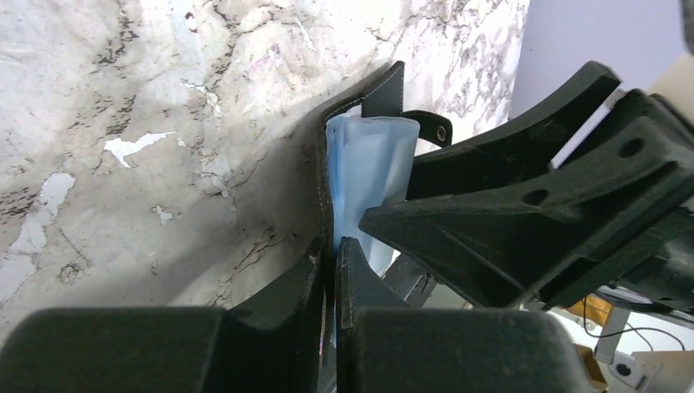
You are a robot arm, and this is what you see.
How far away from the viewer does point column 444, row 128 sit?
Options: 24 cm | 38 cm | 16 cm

24 cm

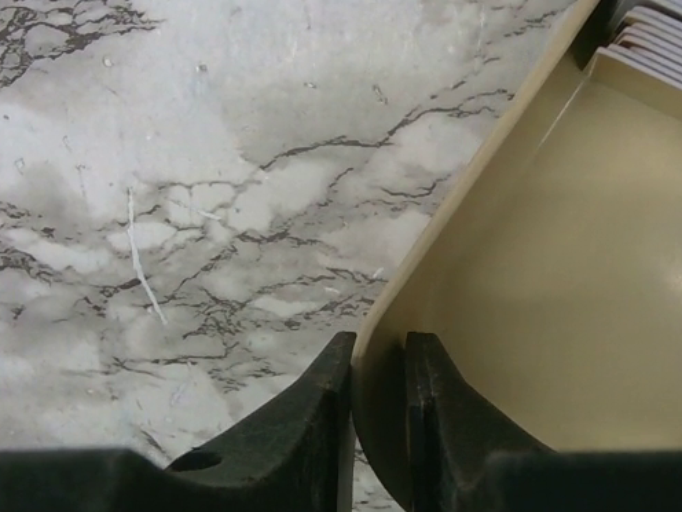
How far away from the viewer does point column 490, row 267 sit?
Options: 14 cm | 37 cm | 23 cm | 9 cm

14 cm

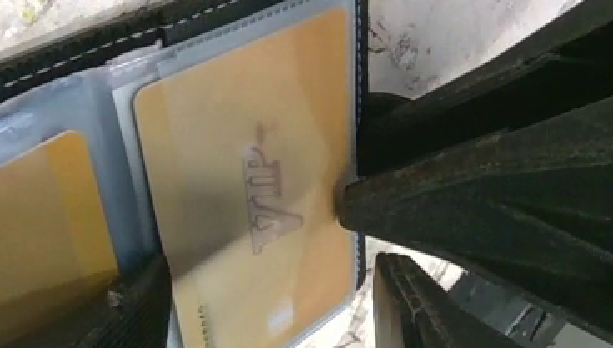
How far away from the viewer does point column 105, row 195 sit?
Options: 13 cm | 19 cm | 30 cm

13 cm

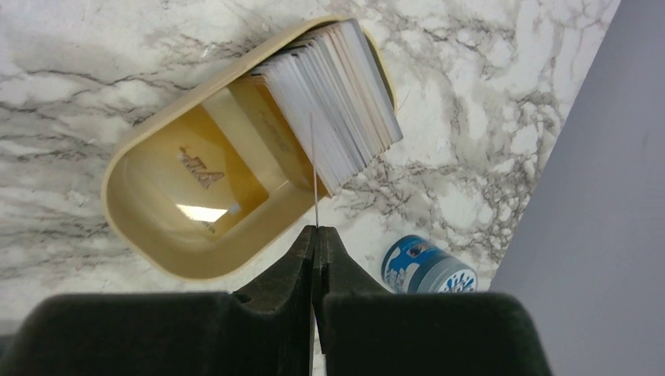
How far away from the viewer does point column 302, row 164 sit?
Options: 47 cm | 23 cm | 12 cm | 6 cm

23 cm

